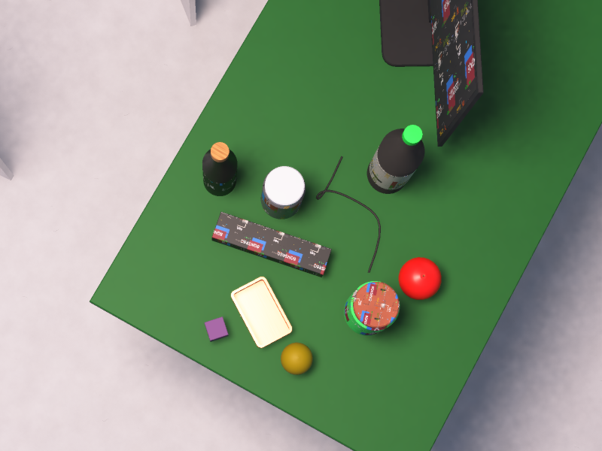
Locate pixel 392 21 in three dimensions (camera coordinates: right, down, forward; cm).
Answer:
(17.1, -38.1, 228.3)

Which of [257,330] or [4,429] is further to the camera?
[4,429]

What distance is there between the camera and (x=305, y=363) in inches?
83.60

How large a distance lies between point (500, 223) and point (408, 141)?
14.85 inches

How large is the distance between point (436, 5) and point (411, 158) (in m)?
0.309

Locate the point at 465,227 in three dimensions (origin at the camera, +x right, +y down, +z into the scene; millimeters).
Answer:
(301, 3, 2236)

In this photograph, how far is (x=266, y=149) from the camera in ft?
7.337

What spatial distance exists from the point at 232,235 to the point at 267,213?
8.4 centimetres

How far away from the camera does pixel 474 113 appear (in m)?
2.274

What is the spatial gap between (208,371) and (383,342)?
29.10 inches

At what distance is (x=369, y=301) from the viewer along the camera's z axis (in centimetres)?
206.3

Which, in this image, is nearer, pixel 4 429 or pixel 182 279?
pixel 182 279

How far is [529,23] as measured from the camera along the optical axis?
7.582 feet

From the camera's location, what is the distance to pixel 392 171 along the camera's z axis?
2.064 metres

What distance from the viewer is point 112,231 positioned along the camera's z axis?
2.863 metres

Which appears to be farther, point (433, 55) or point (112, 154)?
point (112, 154)

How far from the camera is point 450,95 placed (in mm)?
2048
